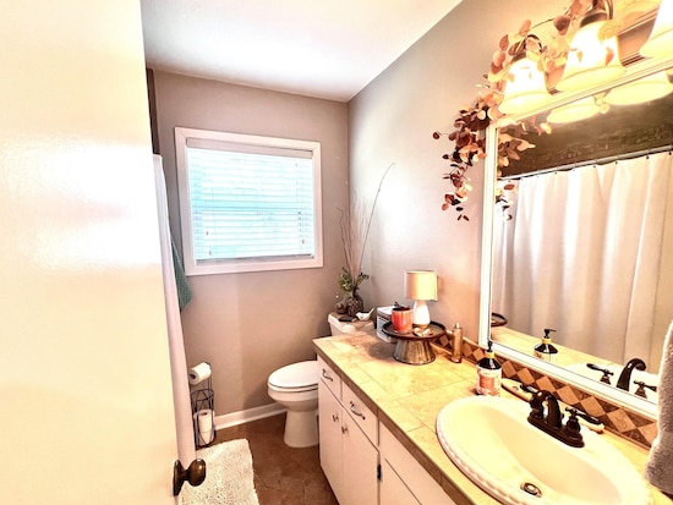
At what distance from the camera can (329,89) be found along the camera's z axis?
2.38 meters

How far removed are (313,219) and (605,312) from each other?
1.95 meters

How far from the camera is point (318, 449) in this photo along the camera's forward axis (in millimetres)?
2105

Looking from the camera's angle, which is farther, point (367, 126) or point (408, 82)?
point (367, 126)

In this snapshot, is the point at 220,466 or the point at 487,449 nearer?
the point at 487,449

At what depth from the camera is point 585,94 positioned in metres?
1.02

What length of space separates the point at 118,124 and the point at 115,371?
360 mm

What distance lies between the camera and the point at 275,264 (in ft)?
8.08

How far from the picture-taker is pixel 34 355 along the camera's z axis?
25 cm

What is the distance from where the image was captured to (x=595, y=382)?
0.97m

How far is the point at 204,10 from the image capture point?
62.0 inches

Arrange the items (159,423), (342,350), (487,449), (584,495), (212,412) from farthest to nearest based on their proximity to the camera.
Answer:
(212,412) > (342,350) > (487,449) > (584,495) > (159,423)

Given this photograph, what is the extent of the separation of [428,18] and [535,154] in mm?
936

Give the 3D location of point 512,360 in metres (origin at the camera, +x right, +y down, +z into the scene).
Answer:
(0.75, 0.46, 1.26)

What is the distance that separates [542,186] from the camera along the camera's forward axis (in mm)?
1183

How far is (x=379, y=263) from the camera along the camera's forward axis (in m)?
2.26

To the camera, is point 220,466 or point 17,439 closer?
point 17,439

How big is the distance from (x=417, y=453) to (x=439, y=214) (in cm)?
115

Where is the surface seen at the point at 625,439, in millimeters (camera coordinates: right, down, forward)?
(881, 570, 874)

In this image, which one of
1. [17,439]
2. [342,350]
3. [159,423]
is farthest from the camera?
[342,350]

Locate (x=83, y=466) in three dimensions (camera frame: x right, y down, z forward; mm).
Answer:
(-256, 219, 320)

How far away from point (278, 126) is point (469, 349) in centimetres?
201

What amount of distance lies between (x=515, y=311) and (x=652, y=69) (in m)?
0.89
